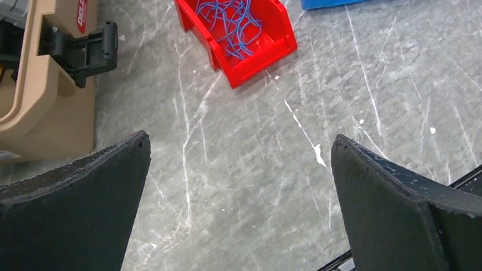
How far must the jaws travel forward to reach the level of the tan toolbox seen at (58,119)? roughly 10.8cm
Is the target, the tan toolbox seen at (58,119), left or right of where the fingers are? left
